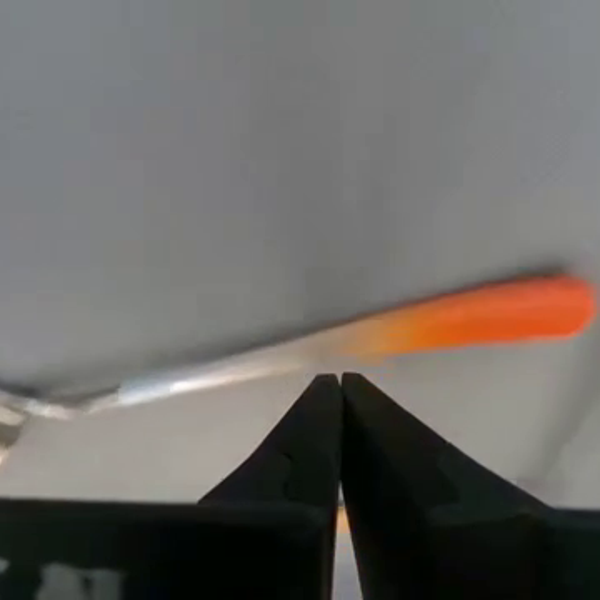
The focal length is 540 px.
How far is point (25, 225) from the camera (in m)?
0.096
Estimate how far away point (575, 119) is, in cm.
9.2
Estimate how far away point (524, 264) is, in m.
0.114
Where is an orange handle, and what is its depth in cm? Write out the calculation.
Position in the image: (540, 307)
Opposite edges: (350, 327), (595, 302)
Span in the image = √((595 - 350)² + (327 - 302)²) = 246 px
Real span ≈ 5.4 cm
Distance = focal length × real span / span in the image = 540 × 5.4 / 246 = 11.9 cm
